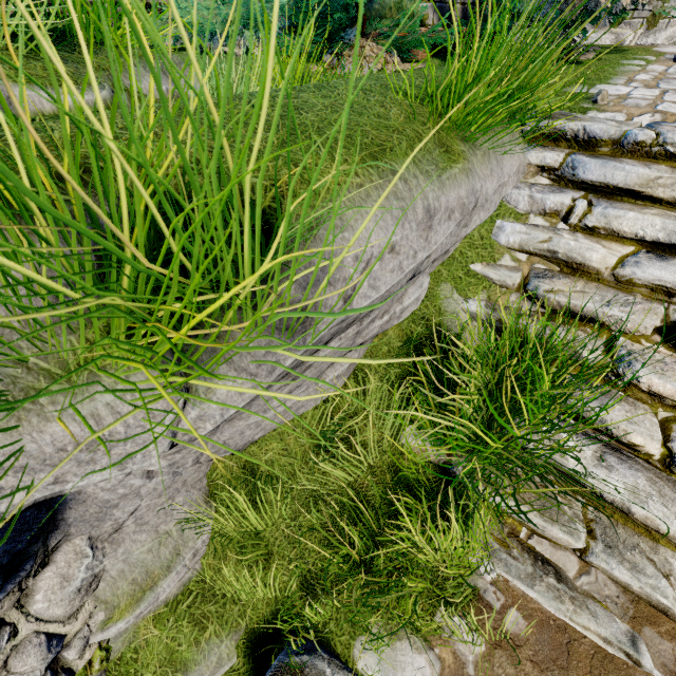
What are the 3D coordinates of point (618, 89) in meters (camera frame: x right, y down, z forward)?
(2.76, -2.45, 3.33)

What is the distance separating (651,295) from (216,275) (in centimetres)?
291

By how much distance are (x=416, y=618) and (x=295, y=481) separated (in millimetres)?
1033

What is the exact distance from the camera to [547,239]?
257cm

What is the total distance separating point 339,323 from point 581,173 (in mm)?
2628

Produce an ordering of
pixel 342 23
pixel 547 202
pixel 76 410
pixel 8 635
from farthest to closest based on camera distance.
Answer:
pixel 342 23, pixel 547 202, pixel 8 635, pixel 76 410

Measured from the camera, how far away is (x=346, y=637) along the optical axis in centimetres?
191

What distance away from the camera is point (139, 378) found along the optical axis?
105cm

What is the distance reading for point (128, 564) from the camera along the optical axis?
1.97 meters

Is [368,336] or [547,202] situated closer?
[368,336]

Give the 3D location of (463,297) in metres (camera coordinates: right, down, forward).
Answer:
(0.98, -0.32, 2.65)

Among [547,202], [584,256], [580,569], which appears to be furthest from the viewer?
[547,202]

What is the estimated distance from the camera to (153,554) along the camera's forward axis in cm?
204

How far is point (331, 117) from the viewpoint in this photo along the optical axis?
5.83ft

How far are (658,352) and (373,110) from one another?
7.89 ft

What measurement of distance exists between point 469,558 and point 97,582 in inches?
84.4

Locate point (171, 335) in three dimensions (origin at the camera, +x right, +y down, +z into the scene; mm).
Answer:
(-462, -7, 938)

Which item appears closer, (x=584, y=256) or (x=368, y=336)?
(x=368, y=336)

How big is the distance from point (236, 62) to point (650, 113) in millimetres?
3907

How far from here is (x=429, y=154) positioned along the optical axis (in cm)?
179

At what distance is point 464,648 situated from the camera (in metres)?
1.81

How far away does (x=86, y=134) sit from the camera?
26.5 inches

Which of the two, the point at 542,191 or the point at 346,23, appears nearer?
the point at 542,191
